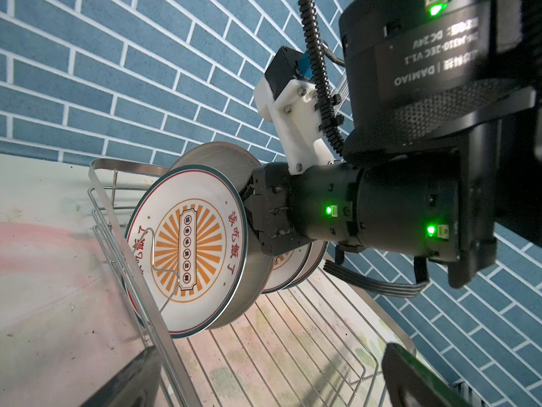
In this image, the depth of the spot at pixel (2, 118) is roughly 35.8 cm.
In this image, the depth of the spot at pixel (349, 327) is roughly 46.6 cm.
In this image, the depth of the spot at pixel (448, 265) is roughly 10.1 cm.
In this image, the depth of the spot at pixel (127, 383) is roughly 6.8 cm.
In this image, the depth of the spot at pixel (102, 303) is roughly 26.1 cm.
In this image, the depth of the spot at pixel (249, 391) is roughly 26.6 cm.
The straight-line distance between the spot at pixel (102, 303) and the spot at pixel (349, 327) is 44.2 cm.
